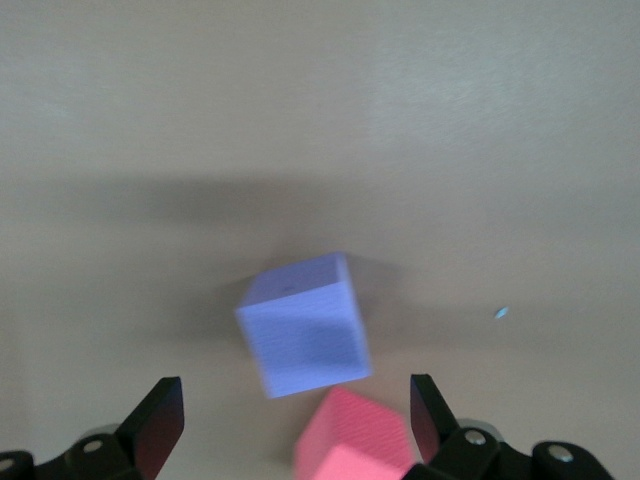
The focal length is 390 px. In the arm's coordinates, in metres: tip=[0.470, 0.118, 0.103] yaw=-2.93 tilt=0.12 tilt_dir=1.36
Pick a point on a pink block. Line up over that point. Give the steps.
Pink block: at (354, 439)
Spot straight below the gripper: (306, 331)
Gap right in the picture: about 0.029 m
Gap up in the picture: about -0.086 m
Picture right, in the arm's axes = (cos(yaw), sin(yaw)) = (cos(-2.93), sin(-2.93)) = (-0.978, -0.210)
Picture up, in the arm's axes = (-sin(yaw), cos(yaw)) = (0.210, -0.978)
Move = gap right * picture right + gap up * picture up = 0.029 * (-0.978, -0.210) + (-0.086) * (0.210, -0.978) = (-0.046, 0.078) m
New position = tip + move = (0.470, 0.118) + (-0.046, 0.078) = (0.424, 0.196) m
Distance to move = sqrt((-0.046)^2 + 0.078^2) = 0.091 m
Lined up before moving (within 0.02 m)? 0.091 >= 0.02, so no
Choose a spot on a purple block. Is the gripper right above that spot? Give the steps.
Purple block: at (298, 314)
Spot straight below the gripper: (306, 331)
Gap right in the picture: about -0.004 m
Gap up in the picture: about 0.010 m
Picture right, in the arm's axes = (cos(yaw), sin(yaw)) = (cos(-2.93), sin(-2.93)) = (-0.978, -0.210)
Picture up, in the arm's axes = (-sin(yaw), cos(yaw)) = (0.210, -0.978)
Move = gap right * picture right + gap up * picture up = -0.004 * (-0.978, -0.210) + 0.010 * (0.210, -0.978) = (0.006, -0.009) m
New position = tip + move = (0.470, 0.118) + (0.006, -0.009) = (0.476, 0.109) m
Distance to move = sqrt(0.006^2 + (-0.009)^2) = 0.011 m
Lined up (within 0.02 m)? 0.011 < 0.02, so yes
